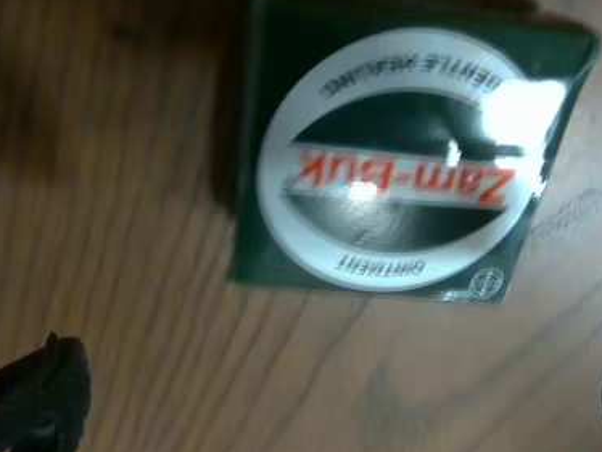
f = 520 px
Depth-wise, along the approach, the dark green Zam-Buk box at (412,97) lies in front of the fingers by 2.0 centimetres.
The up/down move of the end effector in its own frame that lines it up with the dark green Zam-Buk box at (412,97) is 4.8 centimetres up.
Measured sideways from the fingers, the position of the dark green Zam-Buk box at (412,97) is 1.2 centimetres right.
